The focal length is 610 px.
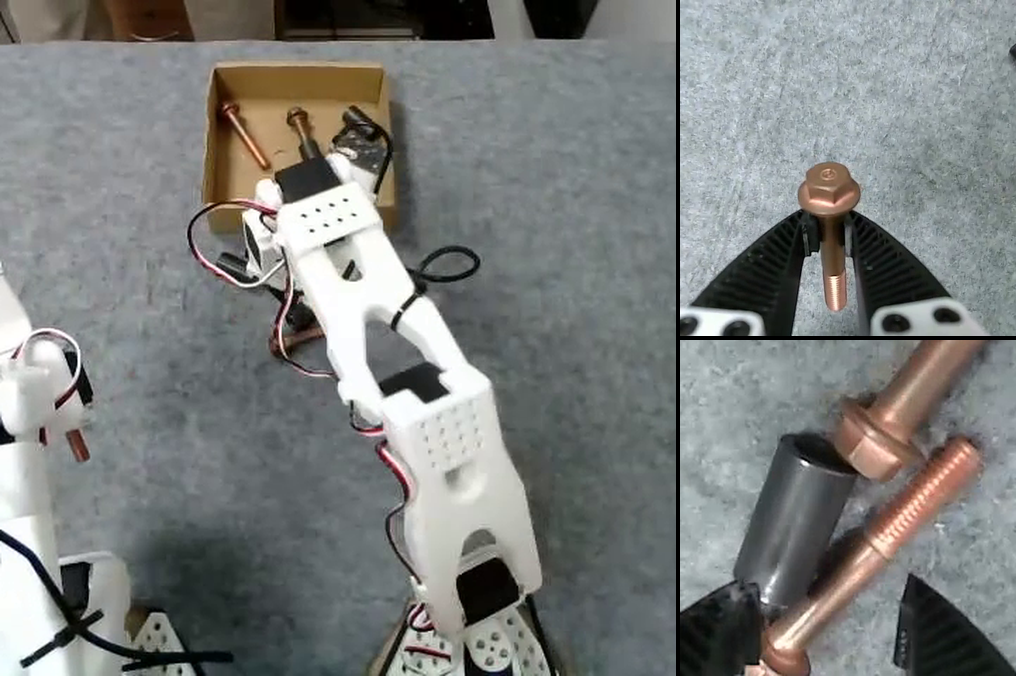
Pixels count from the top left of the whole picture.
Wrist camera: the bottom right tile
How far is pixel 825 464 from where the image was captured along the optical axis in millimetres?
122

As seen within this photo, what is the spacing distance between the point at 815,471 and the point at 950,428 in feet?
0.103

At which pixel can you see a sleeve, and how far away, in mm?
(797, 516), 125 mm

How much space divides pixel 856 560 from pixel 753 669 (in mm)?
39

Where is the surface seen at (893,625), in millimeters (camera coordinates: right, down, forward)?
(12, 30, 156)

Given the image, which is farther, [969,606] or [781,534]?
[969,606]

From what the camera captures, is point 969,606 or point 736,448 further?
point 969,606

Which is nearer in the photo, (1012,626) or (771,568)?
(771,568)

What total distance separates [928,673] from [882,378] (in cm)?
5.9

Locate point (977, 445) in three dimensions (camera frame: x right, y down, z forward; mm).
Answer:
(27, -13, 133)

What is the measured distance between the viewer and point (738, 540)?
0.471 feet

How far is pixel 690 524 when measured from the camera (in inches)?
5.57

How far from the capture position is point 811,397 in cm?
12.8

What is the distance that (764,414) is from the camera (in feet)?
0.425

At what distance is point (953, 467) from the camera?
0.128 m

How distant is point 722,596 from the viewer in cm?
12.1

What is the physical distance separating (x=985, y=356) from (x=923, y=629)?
0.180 ft

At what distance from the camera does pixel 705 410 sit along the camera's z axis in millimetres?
129
